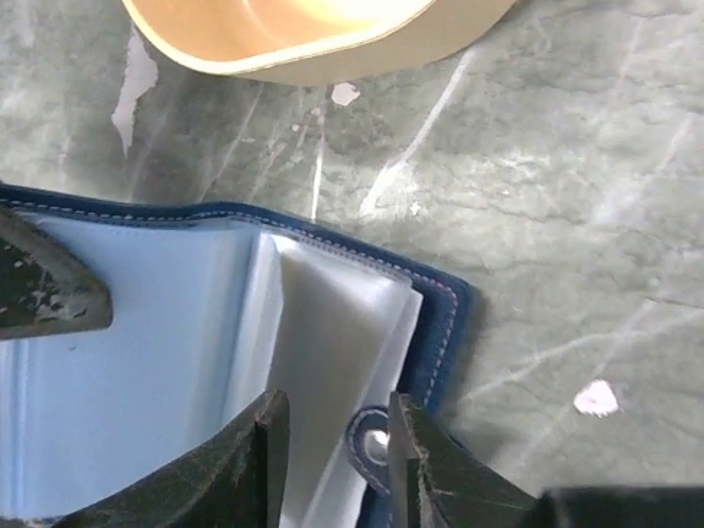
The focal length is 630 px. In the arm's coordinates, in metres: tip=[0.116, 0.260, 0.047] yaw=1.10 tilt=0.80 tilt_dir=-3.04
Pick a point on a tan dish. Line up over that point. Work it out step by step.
Tan dish: pixel (279, 22)
Going straight down, the gripper lands at: (398, 375)
Error right in the picture ≈ -0.040 m
Error up in the picture ≈ 0.098 m
Picture right, in the arm's axes = (cos(yaw), sin(yaw)) = (cos(1.10), sin(1.10)) = (0.454, 0.891)
Picture up, in the arm's axes = (-sin(yaw), cos(yaw)) = (-0.891, 0.454)
Move = error right × picture right + error up × picture up = -0.040 × (0.454, 0.891) + 0.098 × (-0.891, 0.454) = (-0.105, 0.009) m
Target = tip + move = (0.116, 0.260) + (-0.105, 0.009) = (0.011, 0.269) m
Length of the move = √((-0.105)² + 0.009²) = 0.105 m
Already lined up (within 0.02 m)? 0.105 ≥ 0.02, so no
